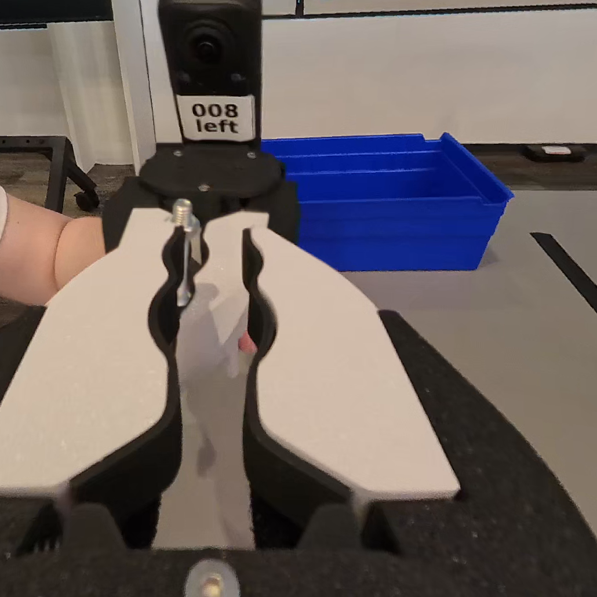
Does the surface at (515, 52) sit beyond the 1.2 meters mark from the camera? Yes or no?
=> yes
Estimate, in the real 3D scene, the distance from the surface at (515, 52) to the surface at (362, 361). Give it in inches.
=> about 125 inches
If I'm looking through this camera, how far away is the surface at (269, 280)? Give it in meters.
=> about 0.10 meters
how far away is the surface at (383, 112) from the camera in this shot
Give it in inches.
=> about 113 inches
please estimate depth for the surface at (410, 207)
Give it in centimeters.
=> about 53 centimeters
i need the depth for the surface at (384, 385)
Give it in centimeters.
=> about 8 centimeters
